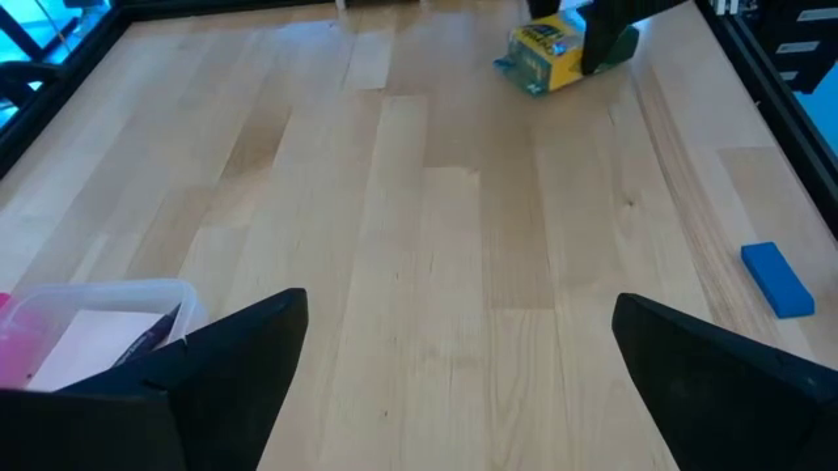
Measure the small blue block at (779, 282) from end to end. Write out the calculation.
Physical size: about 5.1 cm
Edge pixels: (755, 243), (800, 315)
Apparent size = sqrt((800 - 755)^2 + (315 - 243)^2) = 85 px
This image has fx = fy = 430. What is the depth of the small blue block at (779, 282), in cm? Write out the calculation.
Distance = focal length * physical size / apparent size = 430 * 5.1 / 85 = 25.8 cm
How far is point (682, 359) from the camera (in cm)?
8.2
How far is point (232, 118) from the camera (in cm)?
44.3
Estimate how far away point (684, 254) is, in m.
0.289
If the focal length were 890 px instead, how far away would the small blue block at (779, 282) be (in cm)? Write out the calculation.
Distance = focal length * physical size / apparent size = 890 * 5.1 / 85 = 53.4 cm
